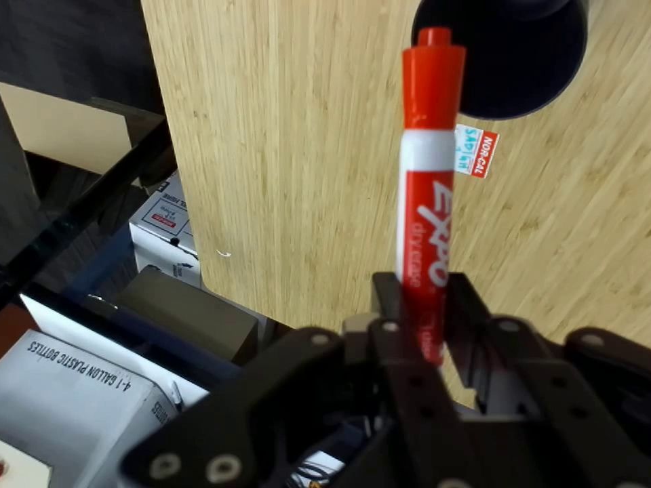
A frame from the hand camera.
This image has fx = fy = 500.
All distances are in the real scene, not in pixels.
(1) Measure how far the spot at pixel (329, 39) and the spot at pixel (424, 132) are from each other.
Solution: roughly 12.9 in
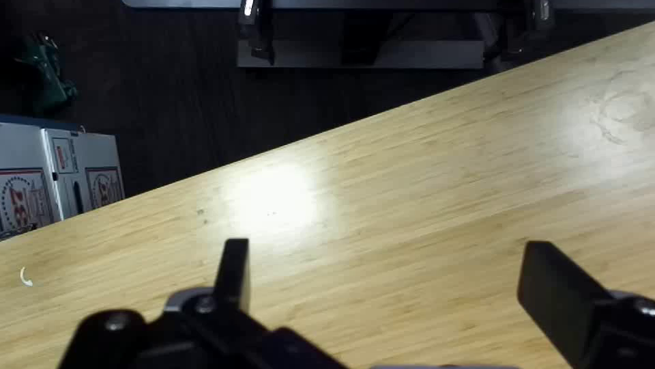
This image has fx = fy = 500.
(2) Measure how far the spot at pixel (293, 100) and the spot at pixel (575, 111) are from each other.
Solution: roughly 33.3 in
